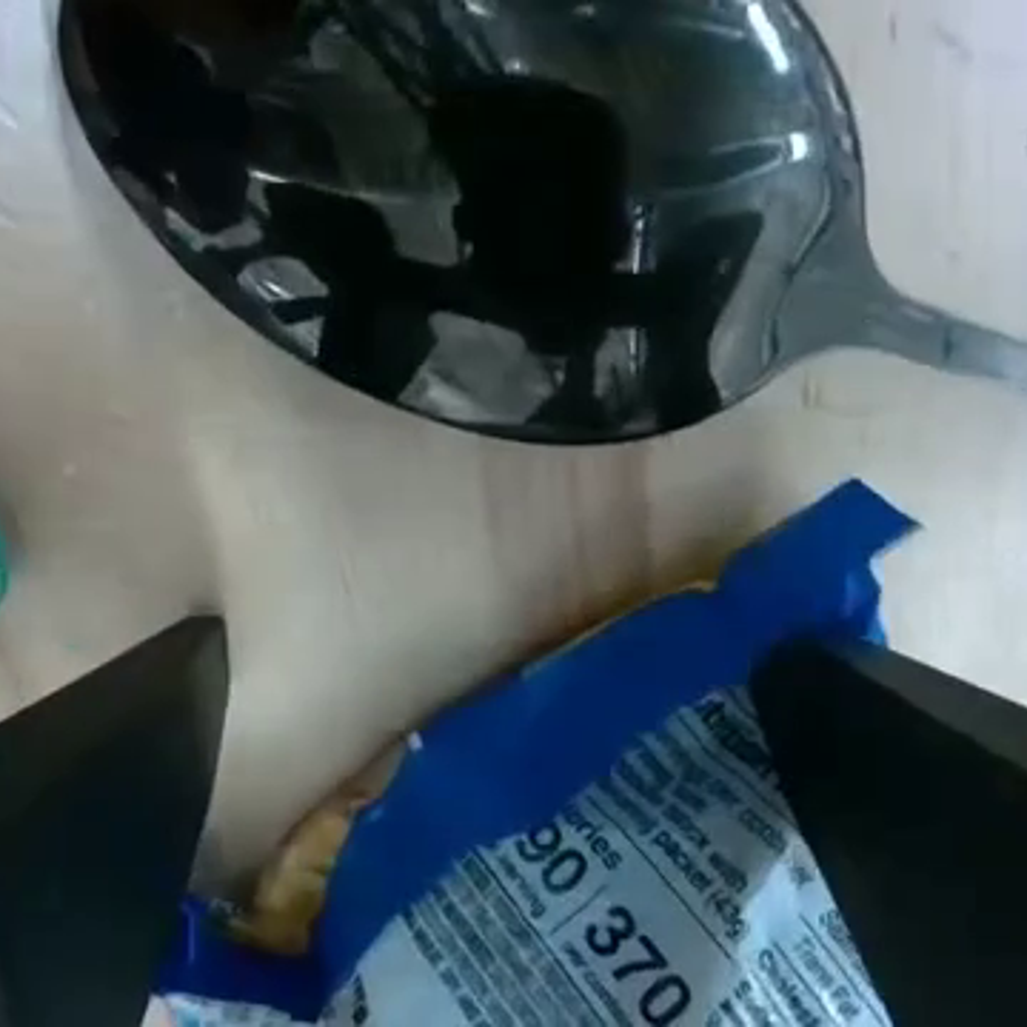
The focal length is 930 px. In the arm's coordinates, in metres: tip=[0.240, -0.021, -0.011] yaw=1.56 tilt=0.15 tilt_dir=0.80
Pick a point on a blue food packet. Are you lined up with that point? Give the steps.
Blue food packet: pixel (577, 880)
Where the gripper would land: (513, 663)
Gap right in the picture ≈ 0.004 m
Gap up in the picture ≈ -0.016 m
Picture right, in the arm's axes = (cos(yaw), sin(yaw)) = (cos(1.56), sin(1.56)) = (0.011, 1.000)
Picture up, in the arm's axes = (-sin(yaw), cos(yaw)) = (-1.000, 0.011)
Move = gap right × picture right + gap up × picture up = 0.004 × (0.011, 1.000) + (-0.016) × (-1.000, 0.011) = (0.016, 0.004) m
New position = tip + move = (0.240, -0.021) + (0.016, 0.004) = (0.256, -0.017) m
Length of the move = √(0.016² + 0.004²) = 0.016 m
Lined up (within 0.02 m)? 0.016 < 0.02, so yes
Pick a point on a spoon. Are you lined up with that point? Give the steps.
Spoon: pixel (514, 198)
Where the gripper would land: (513, 663)
Gap right in the picture ≈ -0.005 m
Gap up in the picture ≈ 0.054 m
Picture right, in the arm's axes = (cos(yaw), sin(yaw)) = (cos(1.56), sin(1.56)) = (0.011, 1.000)
Picture up, in the arm's axes = (-sin(yaw), cos(yaw)) = (-1.000, 0.011)
Move = gap right × picture right + gap up × picture up = -0.005 × (0.011, 1.000) + 0.054 × (-1.000, 0.011) = (-0.054, -0.004) m
New position = tip + move = (0.240, -0.021) + (-0.054, -0.004) = (0.186, -0.025) m
Length of the move = √((-0.054)² + (-0.004)²) = 0.054 m
Lined up (within 0.02 m)? 0.054 ≥ 0.02, so no
